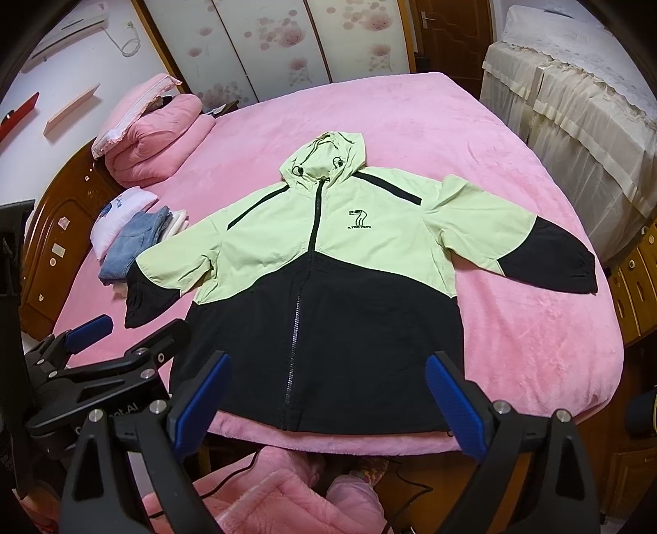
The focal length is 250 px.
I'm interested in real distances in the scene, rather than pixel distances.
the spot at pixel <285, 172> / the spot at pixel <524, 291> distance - 658 millimetres
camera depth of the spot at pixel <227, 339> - 461 millimetres
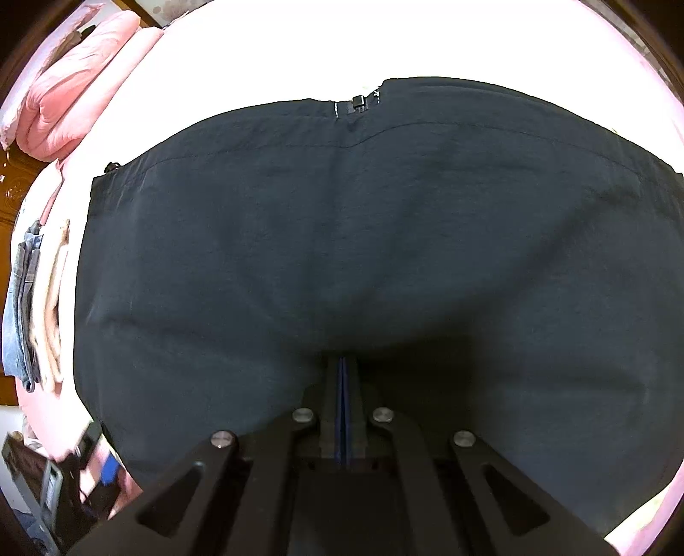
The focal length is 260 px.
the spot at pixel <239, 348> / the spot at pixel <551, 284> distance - 177 millimetres
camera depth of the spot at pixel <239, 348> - 150 millimetres
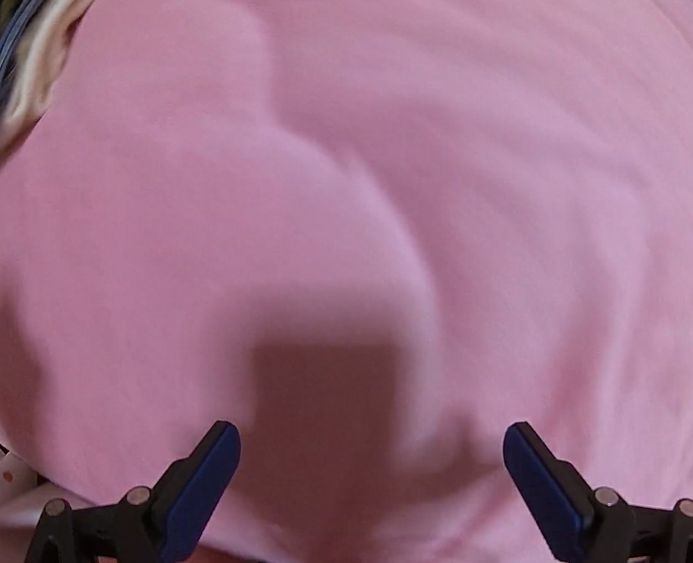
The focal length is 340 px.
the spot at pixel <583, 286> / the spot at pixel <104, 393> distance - 334 millimetres
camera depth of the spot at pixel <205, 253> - 195 millimetres
